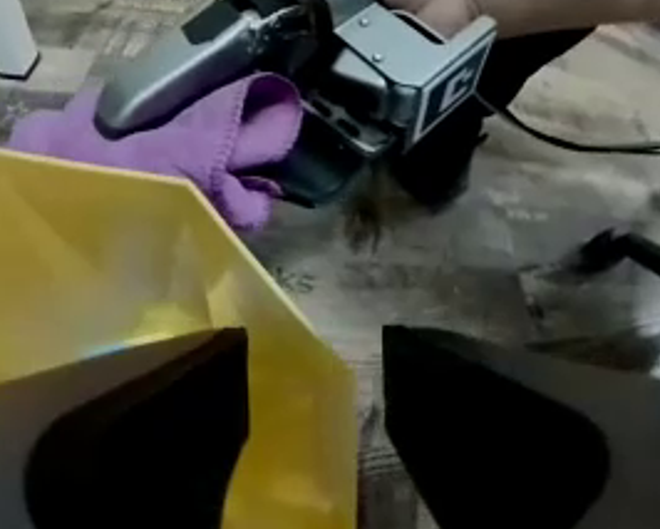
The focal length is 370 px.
extra camera distance the spot at pixel column 21, row 55 compared to the spot at pixel column 152, row 140 (inches)	9
the spot at pixel column 274, row 224 observed depth (inches)	18
the spot at pixel column 410, row 222 range from camera (inches)	19
